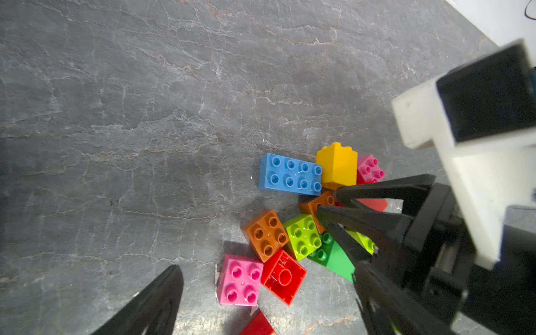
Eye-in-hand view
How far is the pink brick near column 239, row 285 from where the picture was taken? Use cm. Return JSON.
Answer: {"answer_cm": 15.2}
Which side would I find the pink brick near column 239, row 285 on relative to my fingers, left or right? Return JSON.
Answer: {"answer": "left"}
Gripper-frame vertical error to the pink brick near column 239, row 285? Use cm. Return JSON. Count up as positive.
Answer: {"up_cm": -6.0}
